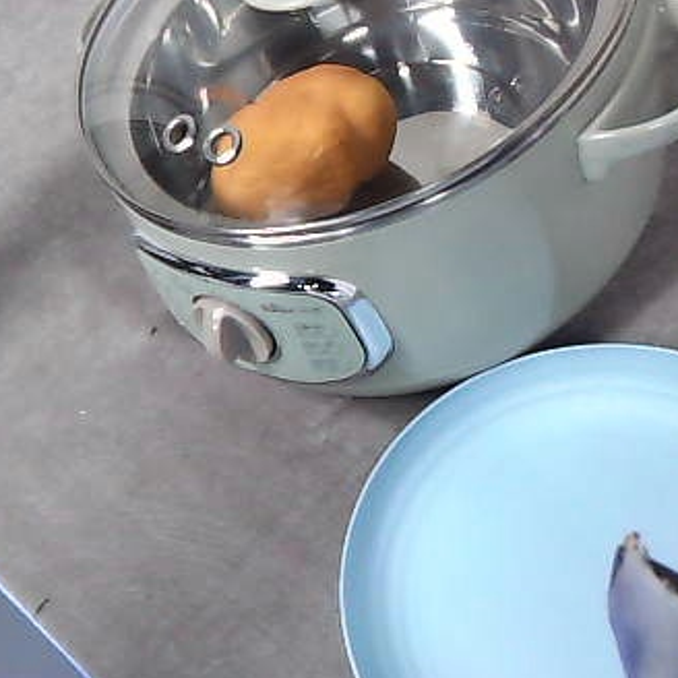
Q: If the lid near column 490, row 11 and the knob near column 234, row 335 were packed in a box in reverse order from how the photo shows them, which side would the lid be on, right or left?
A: left
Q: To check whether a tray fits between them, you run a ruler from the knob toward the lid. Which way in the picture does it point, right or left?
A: right
